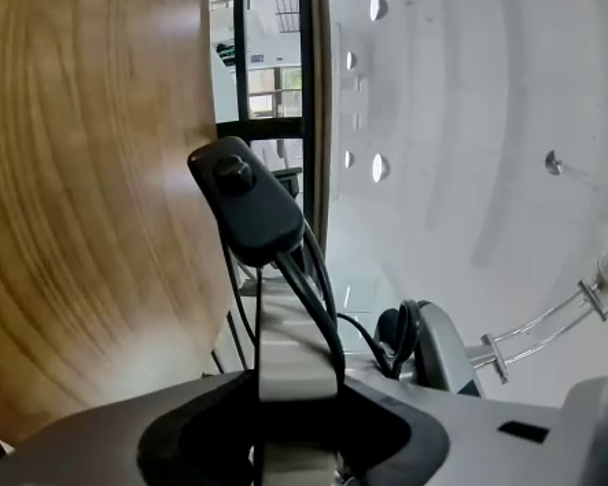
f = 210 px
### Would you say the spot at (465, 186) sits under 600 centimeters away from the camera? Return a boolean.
True

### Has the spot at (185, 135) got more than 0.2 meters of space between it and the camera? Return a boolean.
True

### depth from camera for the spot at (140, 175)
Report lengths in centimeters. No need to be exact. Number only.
23

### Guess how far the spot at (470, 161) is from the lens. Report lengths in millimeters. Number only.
2833

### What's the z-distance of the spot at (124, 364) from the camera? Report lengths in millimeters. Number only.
172

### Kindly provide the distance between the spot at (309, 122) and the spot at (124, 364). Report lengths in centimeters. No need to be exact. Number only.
63

